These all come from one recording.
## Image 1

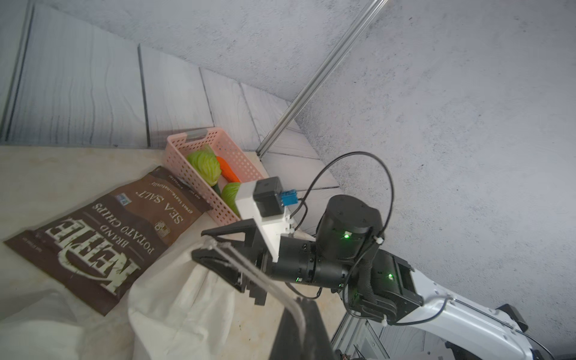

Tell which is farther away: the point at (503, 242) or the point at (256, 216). The point at (503, 242).
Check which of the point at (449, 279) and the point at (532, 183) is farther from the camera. The point at (449, 279).
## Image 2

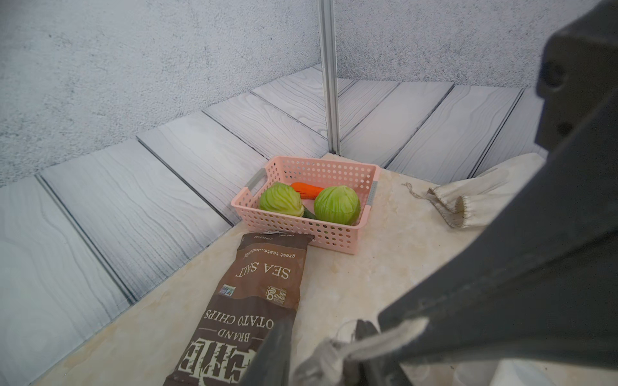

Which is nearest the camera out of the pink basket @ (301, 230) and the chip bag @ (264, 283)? The chip bag.
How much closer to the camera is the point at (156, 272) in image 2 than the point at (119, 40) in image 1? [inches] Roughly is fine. 3 in.
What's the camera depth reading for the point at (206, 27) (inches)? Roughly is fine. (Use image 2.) 20 in.
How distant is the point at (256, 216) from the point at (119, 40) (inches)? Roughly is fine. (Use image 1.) 25 in.
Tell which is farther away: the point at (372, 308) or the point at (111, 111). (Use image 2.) The point at (111, 111).
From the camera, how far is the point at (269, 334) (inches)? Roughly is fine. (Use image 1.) 20 in.
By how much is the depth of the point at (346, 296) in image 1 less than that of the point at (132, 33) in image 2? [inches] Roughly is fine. 7 in.
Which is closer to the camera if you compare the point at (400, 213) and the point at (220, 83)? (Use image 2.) The point at (400, 213).
